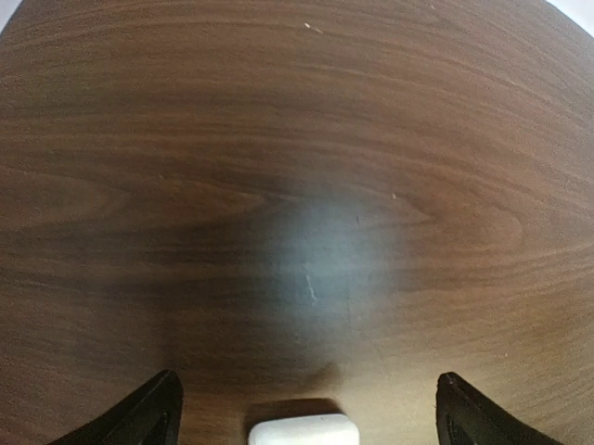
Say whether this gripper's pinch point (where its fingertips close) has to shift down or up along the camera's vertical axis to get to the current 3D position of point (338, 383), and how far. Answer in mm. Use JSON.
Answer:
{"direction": "down", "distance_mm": 27}

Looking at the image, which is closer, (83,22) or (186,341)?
(186,341)

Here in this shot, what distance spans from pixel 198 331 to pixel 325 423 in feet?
0.252

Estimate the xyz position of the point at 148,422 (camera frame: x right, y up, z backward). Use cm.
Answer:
(-4.5, -5.5, -7.0)

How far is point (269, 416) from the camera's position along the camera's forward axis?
140mm

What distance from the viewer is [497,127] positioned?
211 mm

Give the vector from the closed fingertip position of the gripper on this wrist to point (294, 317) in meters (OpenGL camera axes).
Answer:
(-0.006, 0.010, -0.060)

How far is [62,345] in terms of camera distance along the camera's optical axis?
0.125 m

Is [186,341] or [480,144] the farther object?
[480,144]

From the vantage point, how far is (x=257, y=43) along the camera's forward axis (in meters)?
0.183

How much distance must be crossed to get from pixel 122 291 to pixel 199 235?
0.164 feet

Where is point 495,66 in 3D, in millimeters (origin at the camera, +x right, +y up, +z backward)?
(181, 158, -231)

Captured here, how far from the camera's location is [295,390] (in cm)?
14.6

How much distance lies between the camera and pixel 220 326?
145 mm

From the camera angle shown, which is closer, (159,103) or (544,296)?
(159,103)

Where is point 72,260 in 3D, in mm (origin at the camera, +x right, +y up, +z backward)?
(-125, -15, -135)

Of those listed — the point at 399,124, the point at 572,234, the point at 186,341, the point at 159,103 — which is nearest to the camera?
the point at 186,341

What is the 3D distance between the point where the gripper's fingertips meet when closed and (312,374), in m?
0.060

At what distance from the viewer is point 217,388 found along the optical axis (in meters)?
0.139

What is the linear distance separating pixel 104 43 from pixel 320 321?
0.235 m

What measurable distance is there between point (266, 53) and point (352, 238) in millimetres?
132

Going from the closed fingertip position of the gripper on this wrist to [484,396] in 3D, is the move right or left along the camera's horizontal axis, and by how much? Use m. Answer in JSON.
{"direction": "right", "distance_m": 0.050}

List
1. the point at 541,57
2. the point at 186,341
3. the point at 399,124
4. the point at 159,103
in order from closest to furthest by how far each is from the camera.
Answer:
the point at 186,341 < the point at 159,103 < the point at 399,124 < the point at 541,57

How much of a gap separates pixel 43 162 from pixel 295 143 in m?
0.157

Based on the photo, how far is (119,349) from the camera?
0.434ft

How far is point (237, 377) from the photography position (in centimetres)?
14.2

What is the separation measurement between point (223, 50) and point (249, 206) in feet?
0.360
